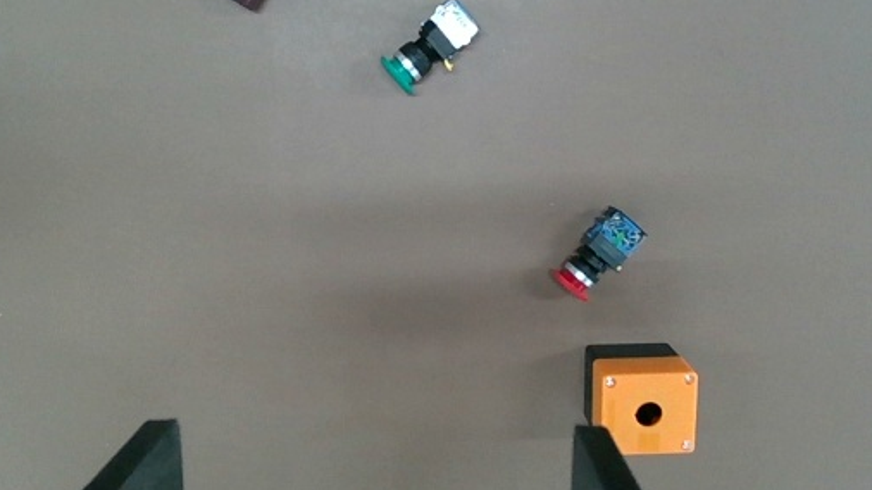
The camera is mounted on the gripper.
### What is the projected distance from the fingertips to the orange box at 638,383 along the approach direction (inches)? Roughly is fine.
14 inches forward.

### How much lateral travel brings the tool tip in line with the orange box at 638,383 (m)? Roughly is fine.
Estimate: 0.19 metres to the right.

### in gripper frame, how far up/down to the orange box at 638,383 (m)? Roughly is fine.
Shift 0.14 metres down.

